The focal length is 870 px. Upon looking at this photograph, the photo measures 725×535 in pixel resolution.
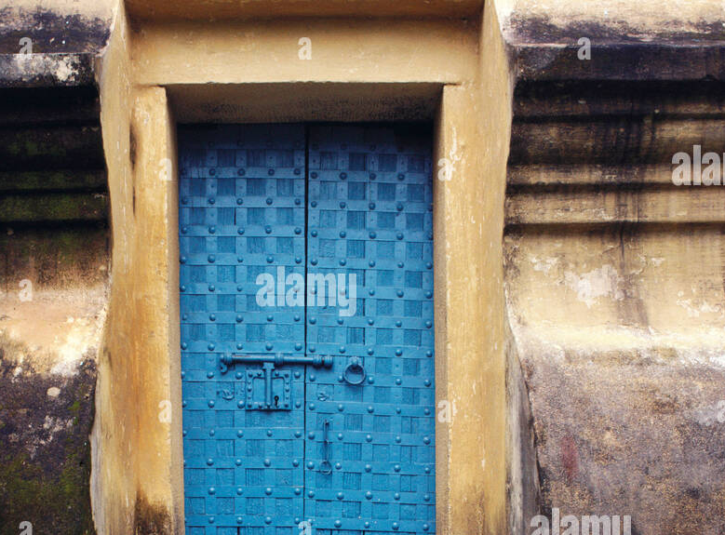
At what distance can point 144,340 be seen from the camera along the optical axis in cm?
335

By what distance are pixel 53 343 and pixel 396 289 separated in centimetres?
142

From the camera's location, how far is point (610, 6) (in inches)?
132

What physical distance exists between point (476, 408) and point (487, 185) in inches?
34.3

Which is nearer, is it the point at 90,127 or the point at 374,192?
the point at 90,127

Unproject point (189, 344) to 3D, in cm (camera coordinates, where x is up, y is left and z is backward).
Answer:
(-33, 73, -360)

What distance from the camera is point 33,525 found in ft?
8.92

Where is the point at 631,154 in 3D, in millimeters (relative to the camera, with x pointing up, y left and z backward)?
(408, -984, -3297)

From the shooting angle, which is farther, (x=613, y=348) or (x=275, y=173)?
(x=275, y=173)

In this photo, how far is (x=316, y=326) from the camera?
3639 mm

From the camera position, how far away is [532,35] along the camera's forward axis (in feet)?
10.5

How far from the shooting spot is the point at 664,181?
333cm

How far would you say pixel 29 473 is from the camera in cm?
278

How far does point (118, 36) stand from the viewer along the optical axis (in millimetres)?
3300

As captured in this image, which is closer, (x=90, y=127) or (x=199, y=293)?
(x=90, y=127)

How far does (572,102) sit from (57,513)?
7.45 feet

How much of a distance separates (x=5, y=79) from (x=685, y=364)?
2.60 m

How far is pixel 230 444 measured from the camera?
11.7 ft

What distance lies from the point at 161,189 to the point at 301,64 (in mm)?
742

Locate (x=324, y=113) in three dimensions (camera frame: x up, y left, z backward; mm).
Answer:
(651, 165, -3731)

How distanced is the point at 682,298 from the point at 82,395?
2.23 m
